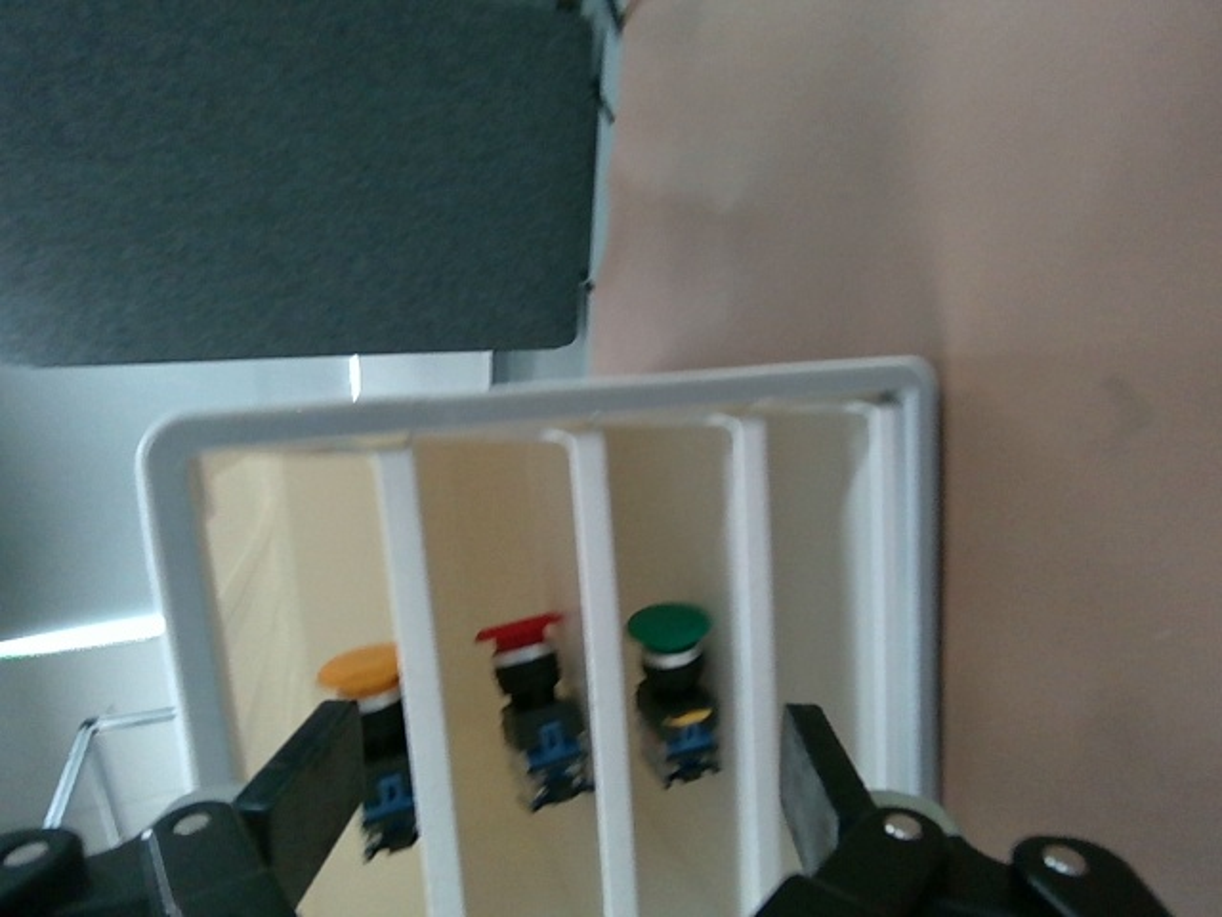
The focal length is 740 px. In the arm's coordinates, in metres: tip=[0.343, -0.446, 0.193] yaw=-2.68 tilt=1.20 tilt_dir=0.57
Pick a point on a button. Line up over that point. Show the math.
Button: pixel (361, 673)
Where the gripper would land: (1162, 606)
Error right in the image ≈ -0.149 m
Error up in the image ≈ -0.041 m
Image right, in the arm's axes = (cos(yaw), sin(yaw)) = (cos(-2.68), sin(-2.68)) = (-0.895, -0.445)
Image up, in the arm's axes = (-sin(yaw), cos(yaw)) = (0.445, -0.895)
Move = error right * image right + error up * image up = -0.149 * (-0.895, -0.445) + (-0.041) * (0.445, -0.895) = (0.115, 0.103) m
Goal = tip + move = (0.343, -0.446) + (0.115, 0.103) = (0.458, -0.343) m
Distance to move = sqrt(0.115^2 + 0.103^2) = 0.154 m
Already lined up (within 0.02 m)? 0.154 >= 0.02, so no
